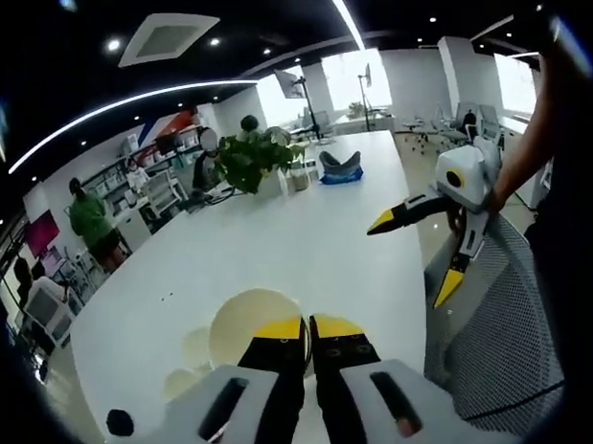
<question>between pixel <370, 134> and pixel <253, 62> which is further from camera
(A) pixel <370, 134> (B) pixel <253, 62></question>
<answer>B</answer>
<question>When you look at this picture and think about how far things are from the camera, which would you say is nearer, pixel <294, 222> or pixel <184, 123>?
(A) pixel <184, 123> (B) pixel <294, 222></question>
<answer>B</answer>
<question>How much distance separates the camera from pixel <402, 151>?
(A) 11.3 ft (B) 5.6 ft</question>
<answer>A</answer>
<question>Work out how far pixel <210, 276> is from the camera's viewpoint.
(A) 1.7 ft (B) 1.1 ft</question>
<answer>A</answer>
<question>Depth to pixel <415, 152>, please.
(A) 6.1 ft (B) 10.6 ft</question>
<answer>B</answer>
